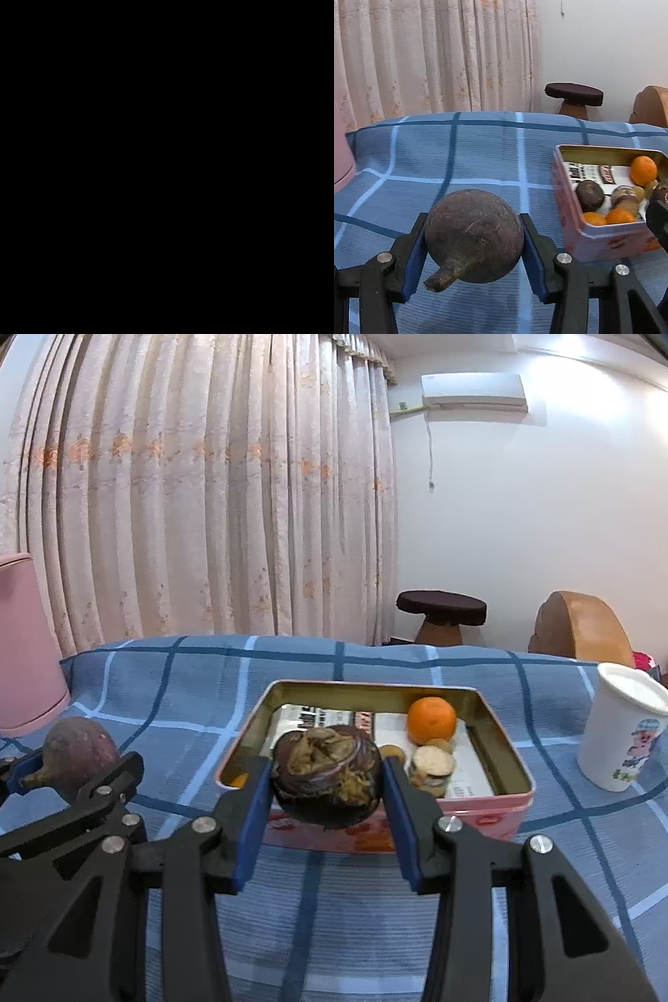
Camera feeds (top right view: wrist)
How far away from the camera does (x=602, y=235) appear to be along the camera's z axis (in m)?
0.151

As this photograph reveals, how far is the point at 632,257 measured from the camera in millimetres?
166

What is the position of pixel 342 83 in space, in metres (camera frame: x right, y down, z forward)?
(-0.682, -0.374, 0.645)

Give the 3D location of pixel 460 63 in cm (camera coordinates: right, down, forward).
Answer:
(-24.1, -66.5, 118.4)

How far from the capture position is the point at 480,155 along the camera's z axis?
0.998 feet

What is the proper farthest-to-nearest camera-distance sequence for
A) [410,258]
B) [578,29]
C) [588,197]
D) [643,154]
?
1. [578,29]
2. [643,154]
3. [588,197]
4. [410,258]

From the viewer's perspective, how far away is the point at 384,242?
0.179 meters

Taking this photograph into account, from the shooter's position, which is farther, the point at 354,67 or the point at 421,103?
the point at 421,103

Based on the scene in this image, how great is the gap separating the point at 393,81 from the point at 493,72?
91.3cm

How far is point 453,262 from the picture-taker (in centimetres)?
7.5

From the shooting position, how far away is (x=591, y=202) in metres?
0.214

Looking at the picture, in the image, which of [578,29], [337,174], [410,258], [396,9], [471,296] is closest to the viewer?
[410,258]

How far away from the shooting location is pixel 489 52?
148.0 centimetres

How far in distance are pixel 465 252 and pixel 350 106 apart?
0.968 metres

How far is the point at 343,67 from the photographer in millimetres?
618

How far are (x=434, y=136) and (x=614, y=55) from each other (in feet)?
7.975

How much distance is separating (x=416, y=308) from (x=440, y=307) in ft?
0.065

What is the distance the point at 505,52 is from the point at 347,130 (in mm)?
1506

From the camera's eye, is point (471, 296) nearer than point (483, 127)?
Yes

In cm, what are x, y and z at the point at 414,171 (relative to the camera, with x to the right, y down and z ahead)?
(-13.1, 0.7, 29.4)

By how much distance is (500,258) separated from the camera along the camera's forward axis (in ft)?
0.270

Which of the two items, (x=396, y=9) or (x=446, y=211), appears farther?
(x=396, y=9)

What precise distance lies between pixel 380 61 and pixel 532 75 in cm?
176.7
